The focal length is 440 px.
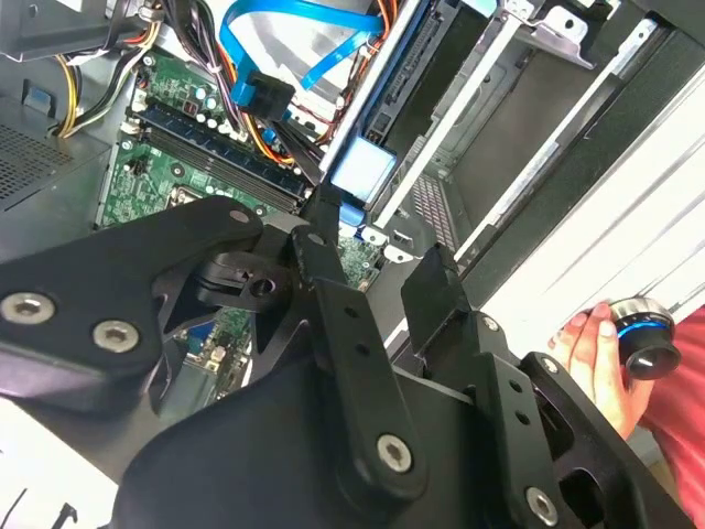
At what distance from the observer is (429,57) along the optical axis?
0.19m

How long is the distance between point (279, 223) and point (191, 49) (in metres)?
0.20

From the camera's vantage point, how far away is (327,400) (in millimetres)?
74

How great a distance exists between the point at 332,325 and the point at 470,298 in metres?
0.15

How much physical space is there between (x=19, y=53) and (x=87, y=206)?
20.7 centimetres

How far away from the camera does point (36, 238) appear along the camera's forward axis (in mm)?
326

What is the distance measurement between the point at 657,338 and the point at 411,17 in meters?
0.38

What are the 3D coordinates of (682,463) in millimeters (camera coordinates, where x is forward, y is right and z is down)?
(536, 412, 251)

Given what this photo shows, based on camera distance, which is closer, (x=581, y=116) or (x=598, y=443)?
(x=598, y=443)

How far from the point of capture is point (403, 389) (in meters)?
0.09

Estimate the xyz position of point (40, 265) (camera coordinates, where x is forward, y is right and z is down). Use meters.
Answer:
(0.069, -0.050, 0.001)

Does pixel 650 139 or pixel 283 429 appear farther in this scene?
pixel 650 139

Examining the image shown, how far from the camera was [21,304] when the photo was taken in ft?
0.20

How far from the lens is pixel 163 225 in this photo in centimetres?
9.3

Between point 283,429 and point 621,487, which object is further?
point 621,487

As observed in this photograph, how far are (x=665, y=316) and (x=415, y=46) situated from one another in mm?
378

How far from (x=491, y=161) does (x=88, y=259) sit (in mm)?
268

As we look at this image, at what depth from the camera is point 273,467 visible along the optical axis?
62 millimetres

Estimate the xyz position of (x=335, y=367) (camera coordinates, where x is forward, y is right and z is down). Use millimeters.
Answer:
(75, -3, 18)

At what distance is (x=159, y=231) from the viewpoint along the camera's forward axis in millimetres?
90

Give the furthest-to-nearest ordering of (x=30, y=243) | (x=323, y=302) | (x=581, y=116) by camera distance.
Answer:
(x=30, y=243) > (x=581, y=116) > (x=323, y=302)

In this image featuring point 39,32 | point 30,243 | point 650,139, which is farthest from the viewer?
point 650,139

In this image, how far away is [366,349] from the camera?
8.2 centimetres
